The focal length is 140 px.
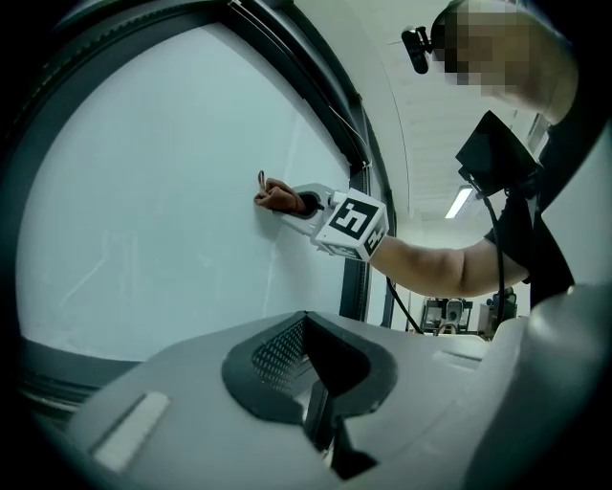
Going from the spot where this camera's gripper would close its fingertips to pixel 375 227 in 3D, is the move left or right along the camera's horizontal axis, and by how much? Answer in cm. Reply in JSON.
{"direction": "right", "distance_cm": 8.0}

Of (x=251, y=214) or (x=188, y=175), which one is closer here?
(x=188, y=175)

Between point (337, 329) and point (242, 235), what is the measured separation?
22.4 cm

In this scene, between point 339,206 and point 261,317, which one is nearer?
point 339,206

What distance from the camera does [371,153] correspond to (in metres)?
1.44

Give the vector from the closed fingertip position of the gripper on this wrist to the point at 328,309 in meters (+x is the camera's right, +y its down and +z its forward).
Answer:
(0.073, 0.187, 0.379)

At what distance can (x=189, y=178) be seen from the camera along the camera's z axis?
17.2 centimetres

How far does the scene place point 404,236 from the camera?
9.373ft

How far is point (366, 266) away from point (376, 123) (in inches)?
60.77

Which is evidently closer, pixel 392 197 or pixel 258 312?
pixel 258 312

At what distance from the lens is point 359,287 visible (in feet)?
1.82

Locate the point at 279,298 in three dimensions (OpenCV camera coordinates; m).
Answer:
(-0.060, 0.125, 0.313)

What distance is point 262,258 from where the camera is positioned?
0.922 feet

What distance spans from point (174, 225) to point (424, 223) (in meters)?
4.07

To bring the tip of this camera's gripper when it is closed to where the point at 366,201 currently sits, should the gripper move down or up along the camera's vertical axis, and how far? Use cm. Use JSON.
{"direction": "up", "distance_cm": 10.9}

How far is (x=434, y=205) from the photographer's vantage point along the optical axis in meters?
2.42

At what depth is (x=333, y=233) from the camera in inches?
7.56

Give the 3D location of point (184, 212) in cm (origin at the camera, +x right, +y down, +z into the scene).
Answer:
(-17.6, -4.3, 17.0)

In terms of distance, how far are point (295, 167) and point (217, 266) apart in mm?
308

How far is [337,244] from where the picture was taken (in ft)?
0.61

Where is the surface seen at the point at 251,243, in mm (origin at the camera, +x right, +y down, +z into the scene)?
(-103, 1, 261)

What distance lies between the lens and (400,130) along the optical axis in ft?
3.86

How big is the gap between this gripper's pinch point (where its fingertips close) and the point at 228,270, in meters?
0.18

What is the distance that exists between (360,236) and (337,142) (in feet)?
2.00

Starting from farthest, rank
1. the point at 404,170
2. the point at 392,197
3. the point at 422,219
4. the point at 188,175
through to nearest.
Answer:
the point at 422,219 > the point at 392,197 > the point at 404,170 > the point at 188,175

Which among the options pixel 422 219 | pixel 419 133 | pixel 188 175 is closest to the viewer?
pixel 188 175

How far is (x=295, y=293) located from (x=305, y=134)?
1.576 feet
